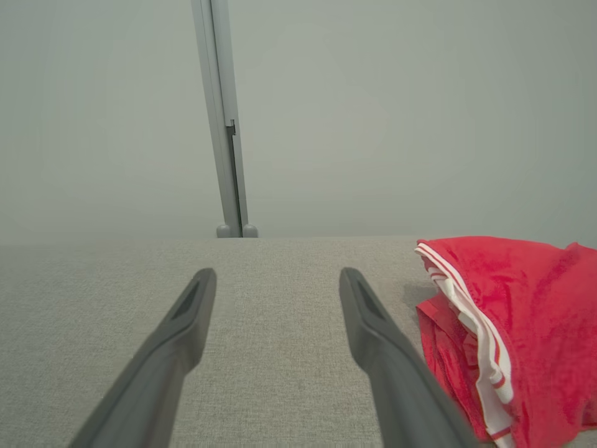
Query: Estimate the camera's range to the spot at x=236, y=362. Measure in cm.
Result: roughly 25.6 centimetres
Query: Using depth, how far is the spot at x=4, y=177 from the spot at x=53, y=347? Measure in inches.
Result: roughly 30.5 inches
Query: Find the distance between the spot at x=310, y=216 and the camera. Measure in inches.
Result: roughly 31.9 inches
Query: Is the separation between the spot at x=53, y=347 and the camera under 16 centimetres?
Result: no
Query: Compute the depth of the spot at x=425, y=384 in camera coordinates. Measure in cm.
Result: roughly 6.6 centimetres
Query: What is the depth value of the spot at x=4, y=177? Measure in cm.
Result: roughly 74.9 centimetres
